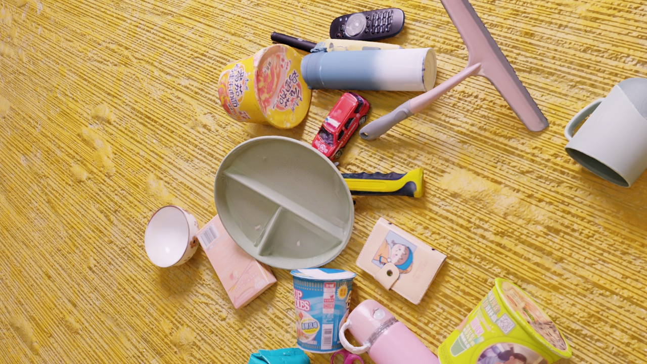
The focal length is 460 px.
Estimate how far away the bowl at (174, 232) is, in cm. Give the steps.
Edge pixels: (170, 205), (170, 266)
Actual size across the line of sight ~ 11.6 cm
Size in pixels = 266 - 205 = 61 px
Depth = focal length * actual size / size in pixels = 460 * 11.6 / 61 = 87.5 cm
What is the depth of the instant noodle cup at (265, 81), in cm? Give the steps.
Edge pixels: (217, 90), (311, 91)
Actual size across the line of sight ~ 16.1 cm
Size in pixels = sqrt((311 - 217)**2 + (91 - 90)**2) = 94 px
Depth = focal length * actual size / size in pixels = 460 * 16.1 / 94 = 78.8 cm
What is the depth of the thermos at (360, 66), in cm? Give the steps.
Edge pixels: (300, 69), (436, 69)
Actual size across the line of sight ~ 21.7 cm
Size in pixels = 436 - 300 = 136 px
Depth = focal length * actual size / size in pixels = 460 * 21.7 / 136 = 73.4 cm
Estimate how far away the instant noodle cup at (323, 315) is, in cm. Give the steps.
Edge pixels: (322, 267), (322, 353)
Actual size across the line of sight ~ 12.6 cm
Size in pixels = 353 - 267 = 86 px
Depth = focal length * actual size / size in pixels = 460 * 12.6 / 86 = 67.4 cm
